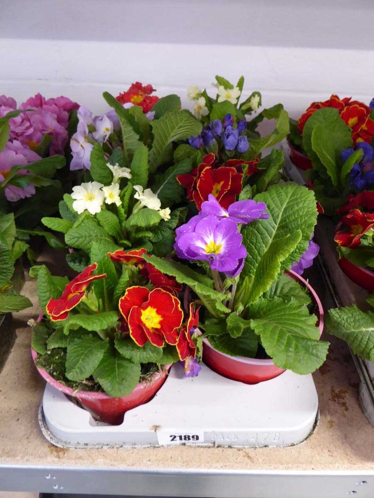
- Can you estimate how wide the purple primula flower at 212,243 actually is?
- 4.8 centimeters
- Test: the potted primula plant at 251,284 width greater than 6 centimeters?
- Yes
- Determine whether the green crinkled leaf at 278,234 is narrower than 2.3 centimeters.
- No
